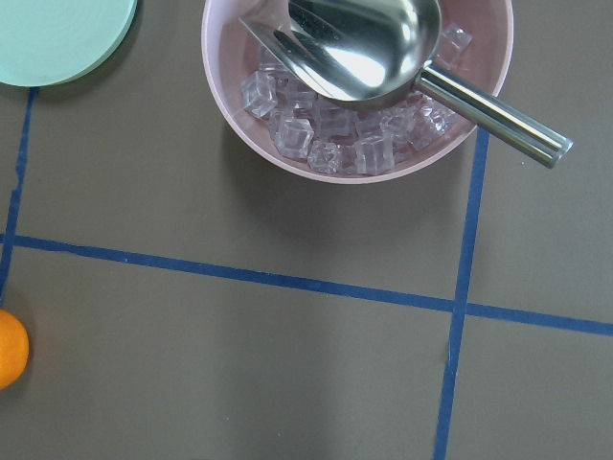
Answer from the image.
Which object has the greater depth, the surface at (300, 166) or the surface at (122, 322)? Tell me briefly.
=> The surface at (122, 322), by depth.
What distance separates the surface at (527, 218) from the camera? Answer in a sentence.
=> The depth is 36.0 cm.
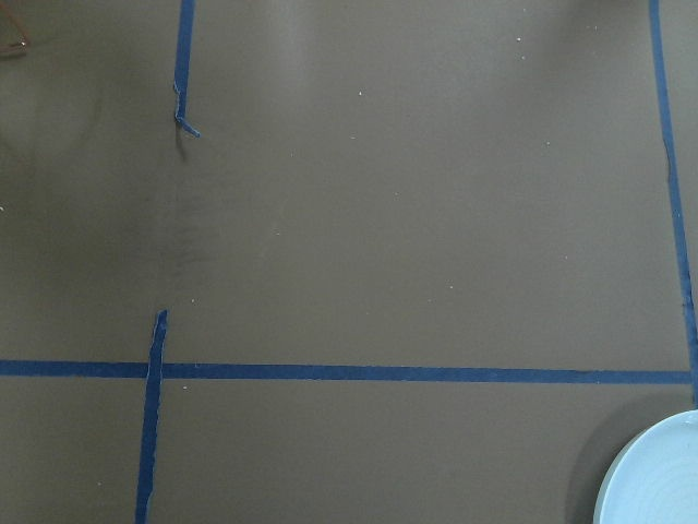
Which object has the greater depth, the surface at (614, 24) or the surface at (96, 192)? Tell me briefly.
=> The surface at (614, 24), by depth.
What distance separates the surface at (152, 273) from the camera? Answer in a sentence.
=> The depth is 34.1 cm.
